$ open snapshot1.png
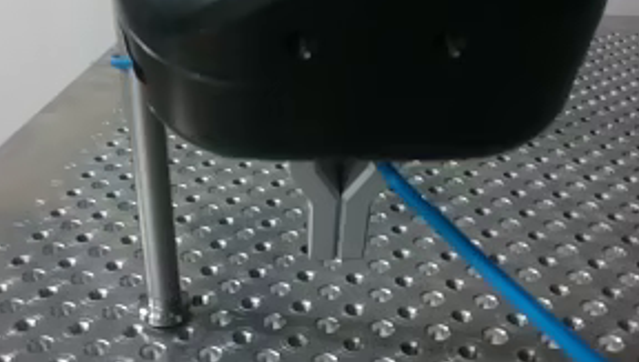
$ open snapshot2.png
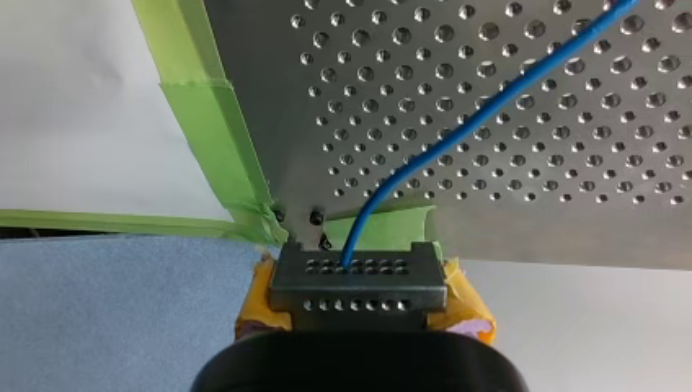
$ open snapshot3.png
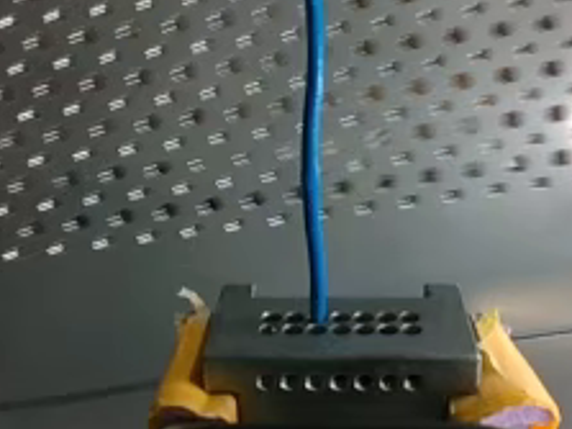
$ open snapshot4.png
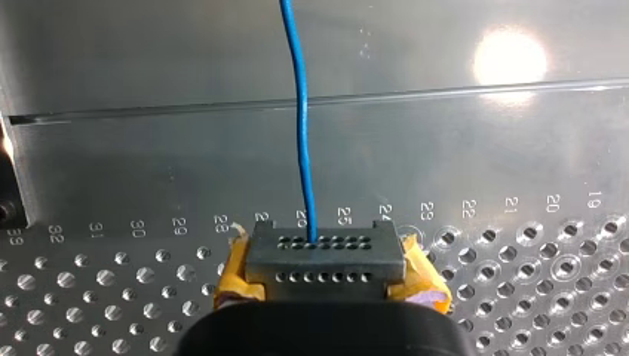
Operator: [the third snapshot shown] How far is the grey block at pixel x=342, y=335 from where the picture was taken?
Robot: approx. 120 mm
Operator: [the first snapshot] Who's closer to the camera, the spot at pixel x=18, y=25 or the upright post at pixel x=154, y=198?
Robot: the upright post at pixel x=154, y=198
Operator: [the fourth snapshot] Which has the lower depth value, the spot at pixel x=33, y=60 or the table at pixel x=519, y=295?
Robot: the spot at pixel x=33, y=60
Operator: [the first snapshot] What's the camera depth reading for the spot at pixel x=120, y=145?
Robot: approx. 381 mm
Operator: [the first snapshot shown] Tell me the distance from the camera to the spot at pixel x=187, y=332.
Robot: approx. 243 mm
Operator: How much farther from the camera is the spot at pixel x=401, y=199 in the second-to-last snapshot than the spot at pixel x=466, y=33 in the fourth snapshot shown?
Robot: 155 mm
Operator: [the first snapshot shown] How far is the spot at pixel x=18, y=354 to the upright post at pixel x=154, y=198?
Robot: approx. 74 mm
